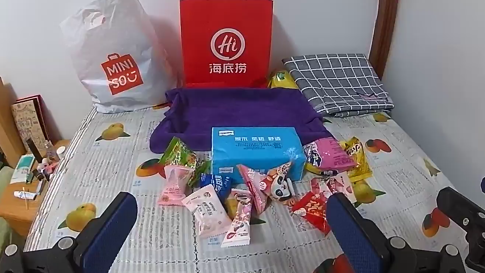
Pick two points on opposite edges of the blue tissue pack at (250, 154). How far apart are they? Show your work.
Actual size ≈ 15.1 cm
Edges: (212, 154), (305, 154)
Apparent size = 305 - 212 = 93 px
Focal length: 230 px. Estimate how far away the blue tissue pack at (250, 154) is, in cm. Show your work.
Distance from the camera = focal length · actual size / apparent size = 230 · 15.1 / 93 = 37.3 cm
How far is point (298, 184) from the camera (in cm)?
37.6
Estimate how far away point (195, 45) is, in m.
0.523
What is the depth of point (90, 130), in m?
0.482
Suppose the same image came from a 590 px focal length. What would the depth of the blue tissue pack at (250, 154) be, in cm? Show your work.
Distance from the camera = focal length · actual size / apparent size = 590 · 15.1 / 93 = 95.8 cm
